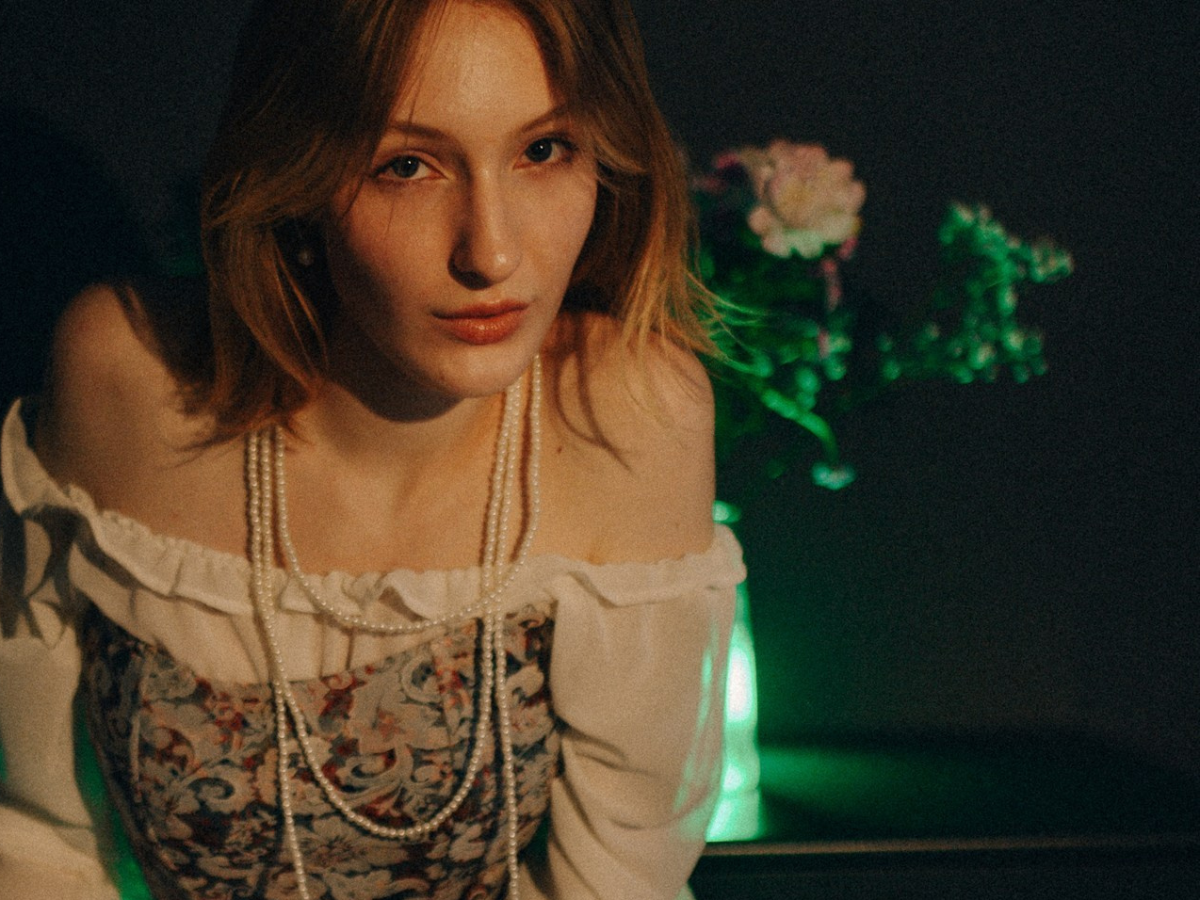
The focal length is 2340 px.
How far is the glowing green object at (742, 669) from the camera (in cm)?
156.0
